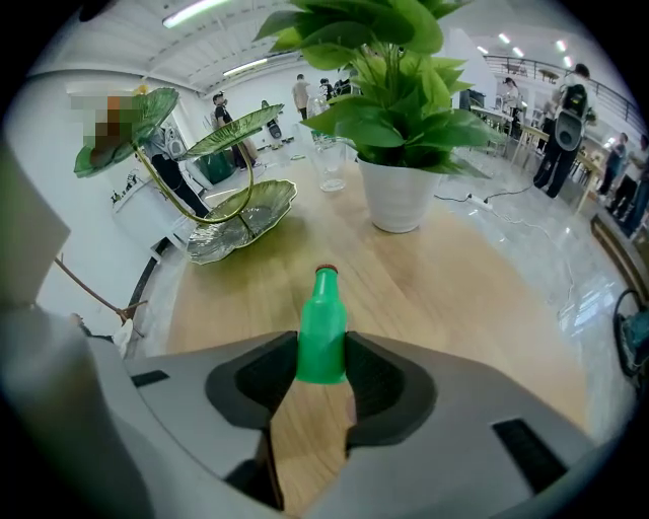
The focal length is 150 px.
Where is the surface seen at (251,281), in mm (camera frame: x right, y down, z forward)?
(-99, 33, 202)

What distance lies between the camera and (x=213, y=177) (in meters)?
2.599

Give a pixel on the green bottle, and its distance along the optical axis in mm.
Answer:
(322, 340), 97 mm

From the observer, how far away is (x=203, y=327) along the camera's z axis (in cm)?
16.7

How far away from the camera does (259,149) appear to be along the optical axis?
410.2cm

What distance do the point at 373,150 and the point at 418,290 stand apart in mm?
153

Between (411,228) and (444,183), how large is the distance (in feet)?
5.078

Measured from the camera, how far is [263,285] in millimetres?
194

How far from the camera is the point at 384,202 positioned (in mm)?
171

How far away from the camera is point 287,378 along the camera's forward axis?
81 millimetres

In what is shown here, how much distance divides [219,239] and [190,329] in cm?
17.6

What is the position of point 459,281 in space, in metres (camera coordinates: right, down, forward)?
(0.156, 0.027, 0.139)

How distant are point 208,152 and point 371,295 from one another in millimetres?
318

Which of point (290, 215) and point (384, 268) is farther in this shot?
point (290, 215)

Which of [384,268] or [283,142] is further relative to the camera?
[283,142]

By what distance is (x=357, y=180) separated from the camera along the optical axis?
33.2 centimetres

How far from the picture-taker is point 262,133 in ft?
12.438

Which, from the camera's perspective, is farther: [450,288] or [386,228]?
[386,228]

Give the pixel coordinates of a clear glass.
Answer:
(330, 167)

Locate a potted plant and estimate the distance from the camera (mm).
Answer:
(398, 194), 150 mm
